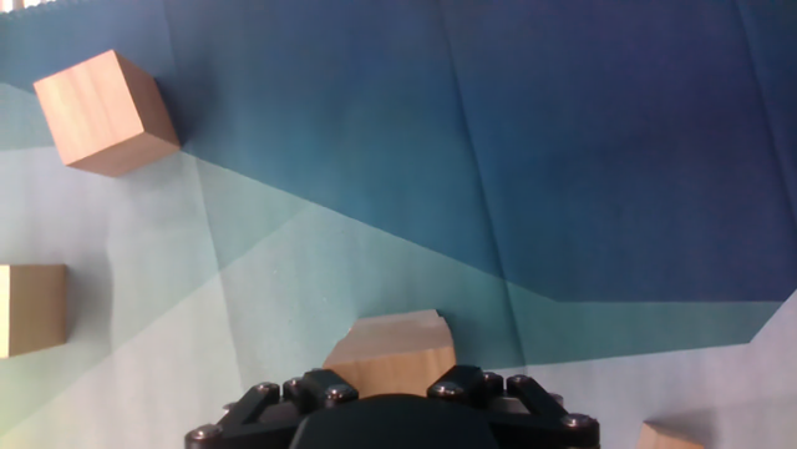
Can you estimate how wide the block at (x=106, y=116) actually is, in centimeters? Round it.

I'd estimate 8 centimeters.

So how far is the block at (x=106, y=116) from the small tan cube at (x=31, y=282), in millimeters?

I get 127 millimeters.

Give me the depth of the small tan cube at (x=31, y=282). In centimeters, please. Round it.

Close to 39 centimeters.

